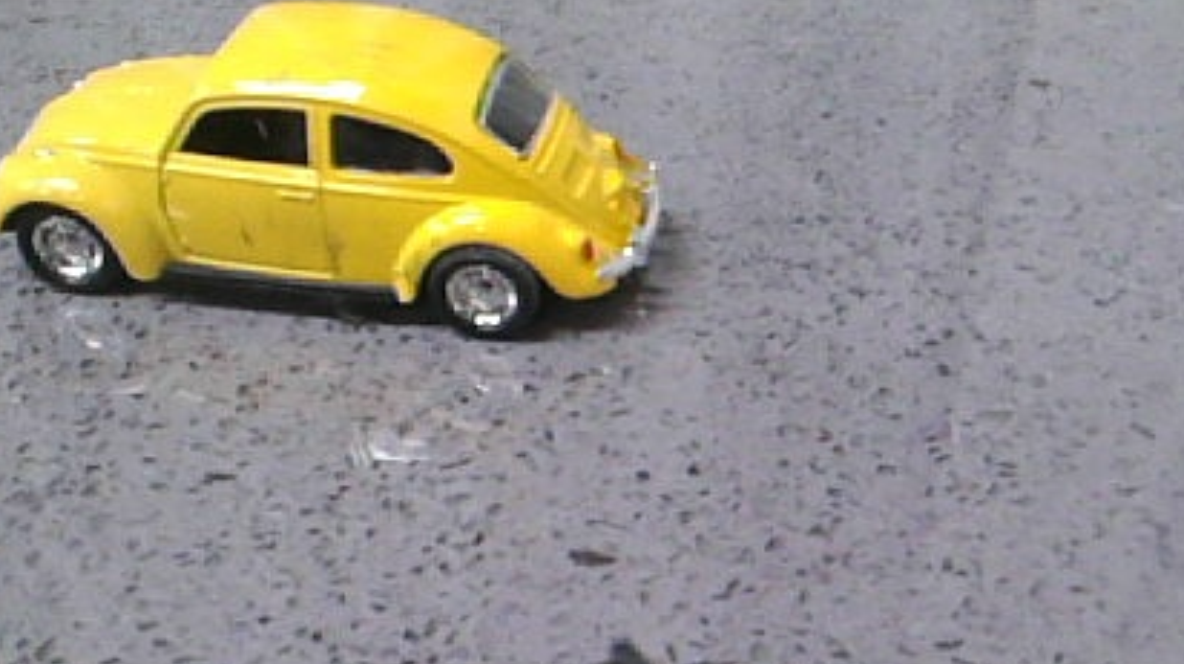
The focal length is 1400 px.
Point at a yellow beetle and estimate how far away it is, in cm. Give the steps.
Pixel: (329, 162)
Opposite edges: (31, 127), (662, 197)
Apparent span = √((662 − 31)² + (197 − 127)²) = 635 px
True span ≈ 10.6 cm
Depth = focal length × true span ÷ apparent span = 1400 × 10.6 ÷ 635 = 23.4 cm
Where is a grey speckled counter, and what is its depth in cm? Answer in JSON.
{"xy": [1110, 294], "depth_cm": 24.8}
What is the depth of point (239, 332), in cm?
23.2
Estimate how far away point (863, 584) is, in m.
0.190
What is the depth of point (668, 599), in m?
0.186
